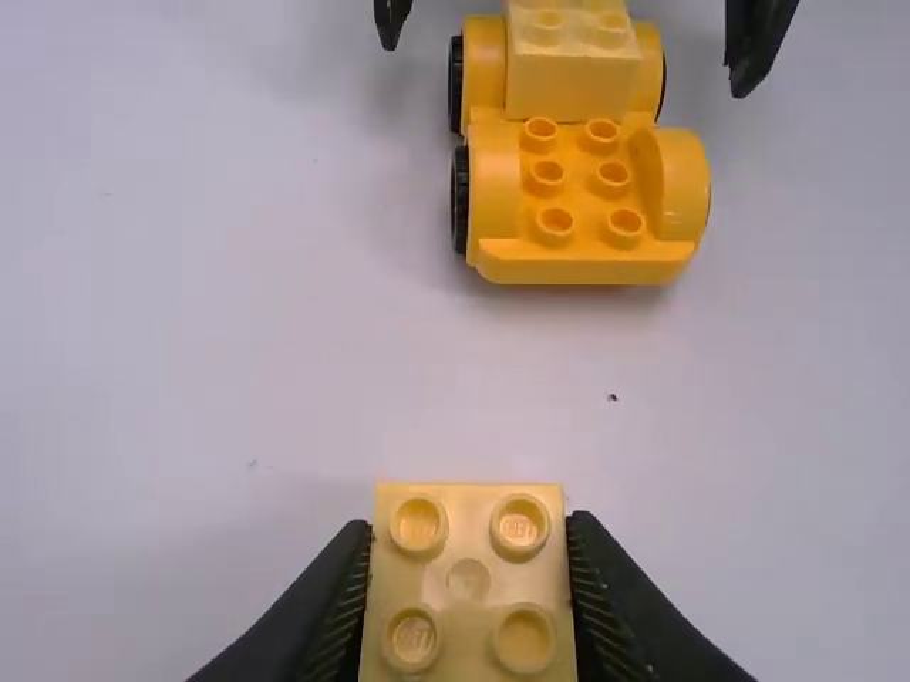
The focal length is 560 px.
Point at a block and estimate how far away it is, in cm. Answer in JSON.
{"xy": [469, 603], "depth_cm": 8.3}
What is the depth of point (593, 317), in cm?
14.0
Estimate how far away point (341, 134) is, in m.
0.170
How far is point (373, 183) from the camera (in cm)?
16.0
